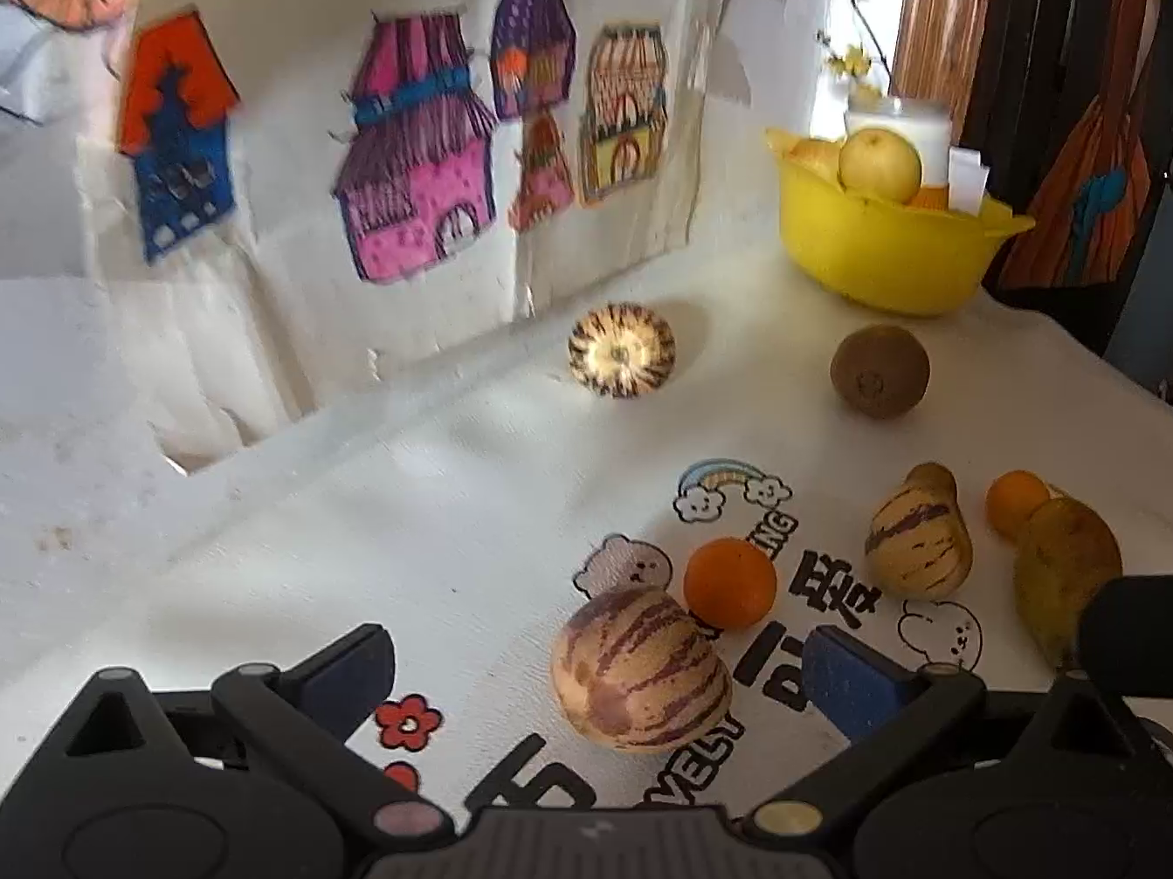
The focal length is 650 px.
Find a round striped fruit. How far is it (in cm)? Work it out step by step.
Position in the image: (621, 350)
Edge pixels: (568, 350), (675, 350)
Size in pixels = 675 − 568 = 107 px
True size ≈ 5.2 cm
Depth = focal length × true size / size in pixels = 650 × 5.2 / 107 = 31.6 cm
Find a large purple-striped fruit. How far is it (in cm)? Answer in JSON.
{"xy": [641, 673], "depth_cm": 16.6}
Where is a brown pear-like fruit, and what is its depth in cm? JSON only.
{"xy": [1065, 568], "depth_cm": 20.9}
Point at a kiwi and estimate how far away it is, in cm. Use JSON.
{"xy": [881, 372], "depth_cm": 31.7}
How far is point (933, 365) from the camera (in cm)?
39.5
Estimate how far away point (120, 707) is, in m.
0.07
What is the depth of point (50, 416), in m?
0.16
